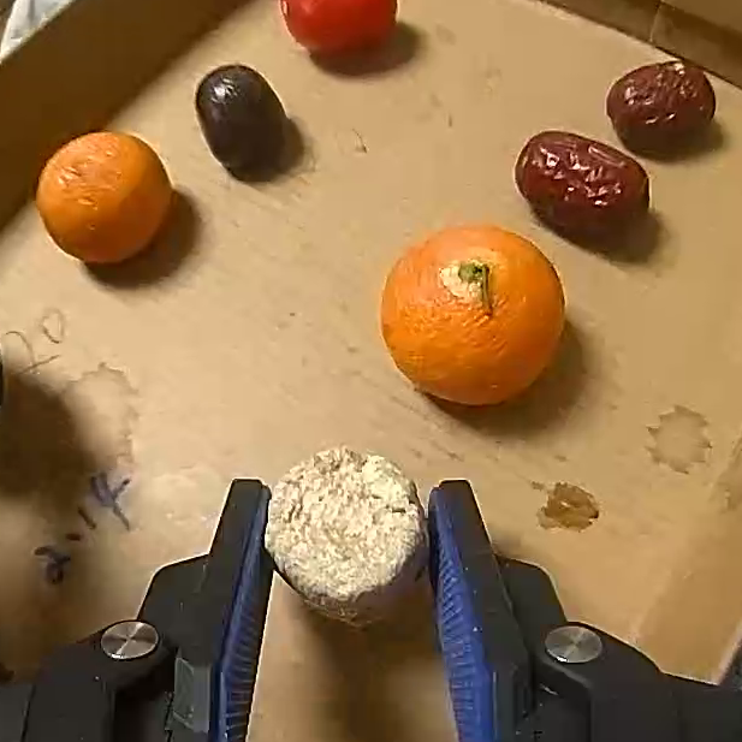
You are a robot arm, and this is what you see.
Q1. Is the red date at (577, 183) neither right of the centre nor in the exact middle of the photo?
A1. no

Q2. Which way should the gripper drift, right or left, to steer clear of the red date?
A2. left

